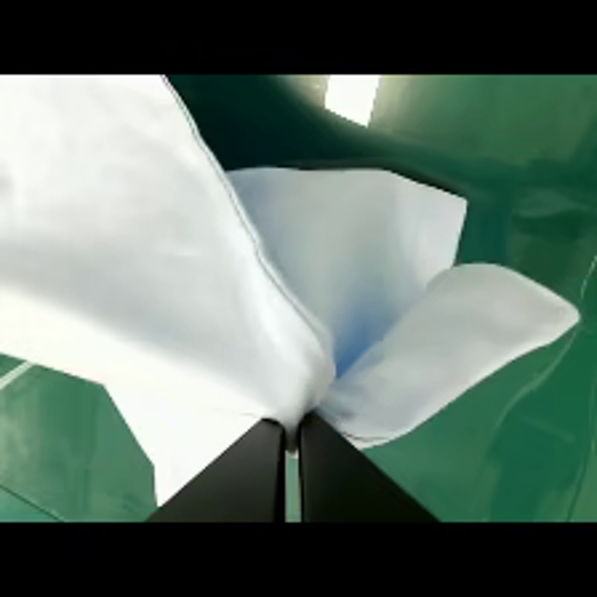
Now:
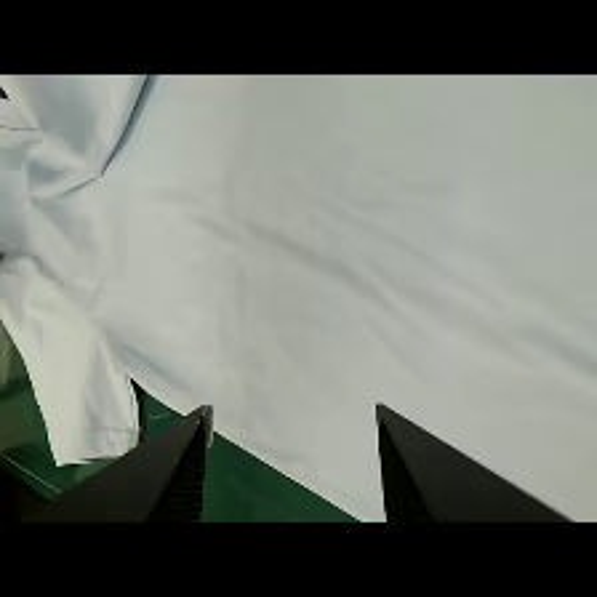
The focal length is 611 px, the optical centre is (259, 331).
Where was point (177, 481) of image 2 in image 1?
on the gripper
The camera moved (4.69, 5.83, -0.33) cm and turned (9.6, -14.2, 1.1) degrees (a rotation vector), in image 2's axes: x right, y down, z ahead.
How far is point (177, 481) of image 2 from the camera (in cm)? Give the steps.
Same point in image 1: it moves with the camera, so can't triangulate
Depth by eye ≈ 13.4 cm
